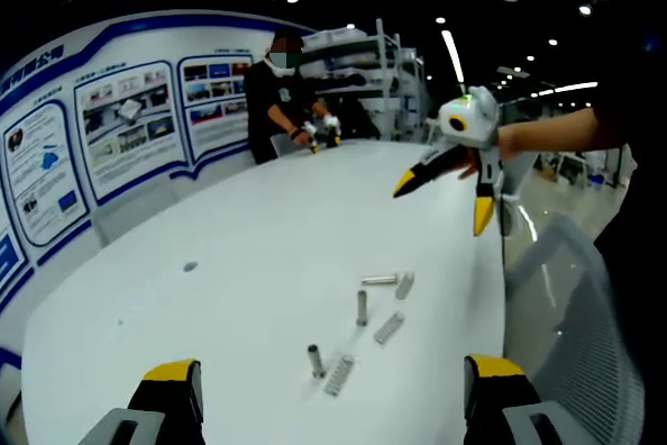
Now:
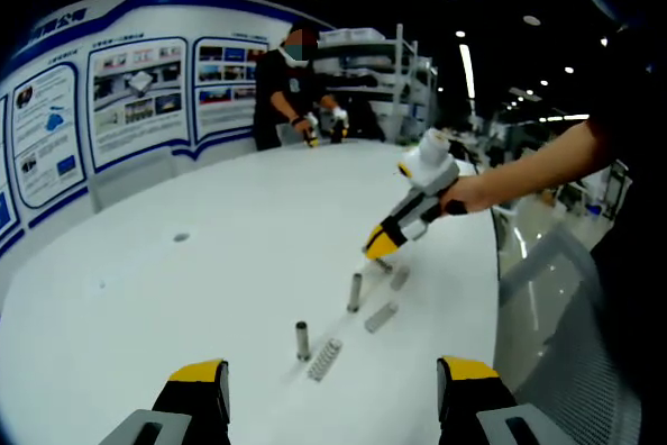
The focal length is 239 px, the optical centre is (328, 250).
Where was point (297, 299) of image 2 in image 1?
[307, 318]
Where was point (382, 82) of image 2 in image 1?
[370, 79]
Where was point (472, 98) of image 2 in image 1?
[461, 82]
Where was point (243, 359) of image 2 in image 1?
[258, 380]
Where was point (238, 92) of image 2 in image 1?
[228, 107]
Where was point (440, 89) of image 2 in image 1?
[429, 77]
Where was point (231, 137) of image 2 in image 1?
[228, 153]
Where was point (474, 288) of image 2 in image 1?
[480, 286]
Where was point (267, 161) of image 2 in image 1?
[266, 175]
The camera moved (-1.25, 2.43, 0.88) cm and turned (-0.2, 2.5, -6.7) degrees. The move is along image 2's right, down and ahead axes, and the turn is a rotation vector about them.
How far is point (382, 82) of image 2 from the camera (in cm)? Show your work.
Match in image 1: (370, 79)
Lens distortion: too large to triangulate
Depth ≈ 200.3 cm
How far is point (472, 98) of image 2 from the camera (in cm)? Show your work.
Match in image 1: (461, 82)
Lens distortion: too large to triangulate
Depth ≈ 296.7 cm
